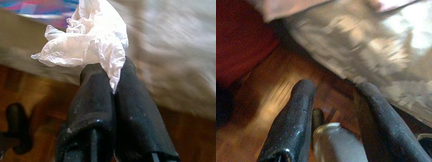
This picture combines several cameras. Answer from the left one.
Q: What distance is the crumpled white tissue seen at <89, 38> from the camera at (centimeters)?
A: 8.7 cm.
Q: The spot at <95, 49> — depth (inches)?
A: 3.1 in.
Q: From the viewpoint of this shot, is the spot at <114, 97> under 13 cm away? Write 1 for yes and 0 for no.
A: 1
